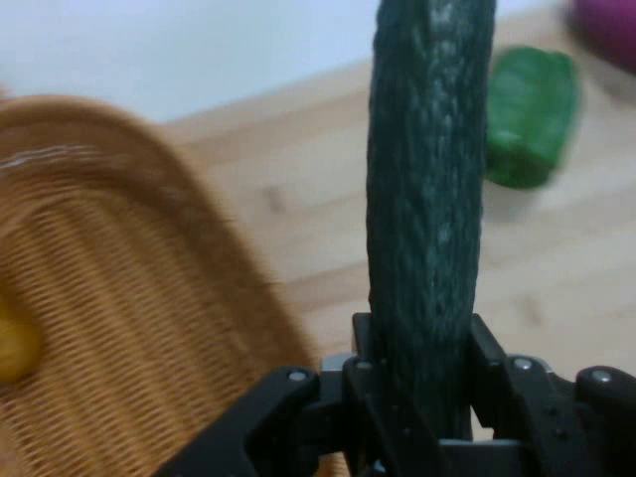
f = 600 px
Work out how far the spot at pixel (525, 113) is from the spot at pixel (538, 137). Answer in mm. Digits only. 17
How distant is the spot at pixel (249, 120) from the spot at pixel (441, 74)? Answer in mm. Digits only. 310
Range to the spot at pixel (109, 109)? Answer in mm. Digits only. 375
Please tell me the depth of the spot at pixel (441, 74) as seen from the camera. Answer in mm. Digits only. 140
